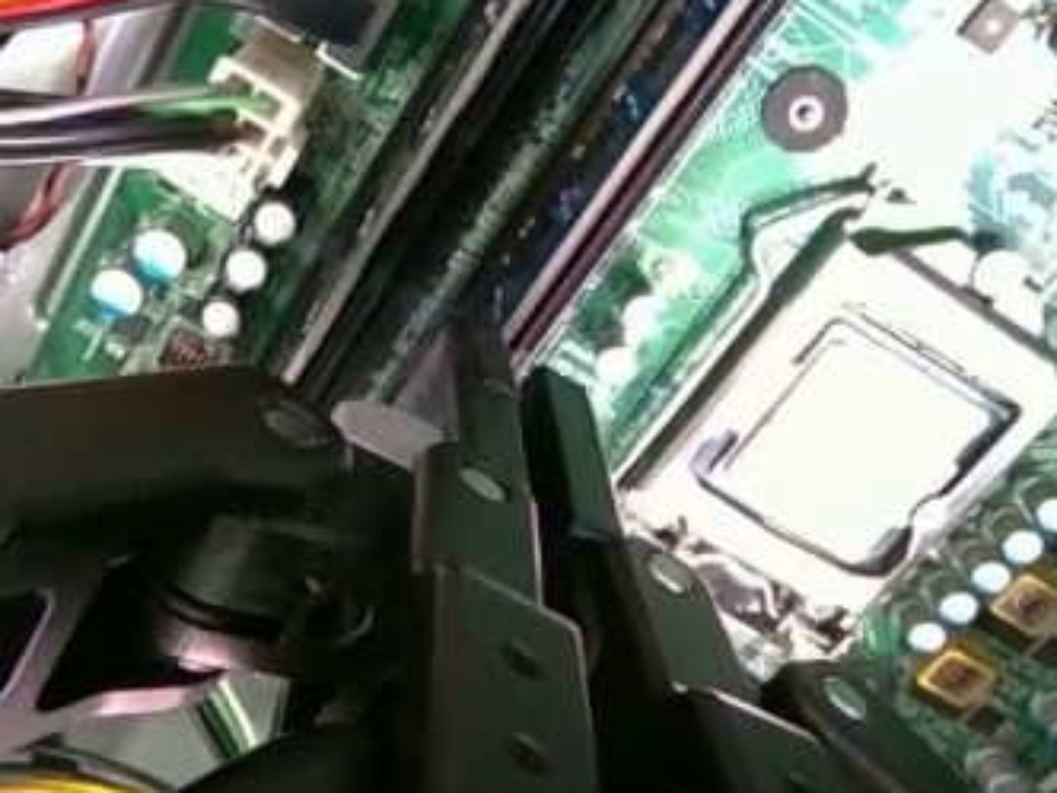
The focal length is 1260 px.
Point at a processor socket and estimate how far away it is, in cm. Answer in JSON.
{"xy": [870, 399], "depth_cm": 19.4}
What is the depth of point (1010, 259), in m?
0.183
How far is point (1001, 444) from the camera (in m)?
0.196
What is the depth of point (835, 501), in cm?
20.3
